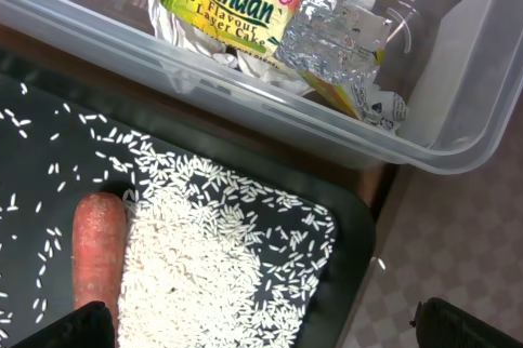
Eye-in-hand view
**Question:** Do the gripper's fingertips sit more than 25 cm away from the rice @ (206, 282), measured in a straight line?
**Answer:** nope

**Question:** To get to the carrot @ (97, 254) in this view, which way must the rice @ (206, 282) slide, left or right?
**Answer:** left

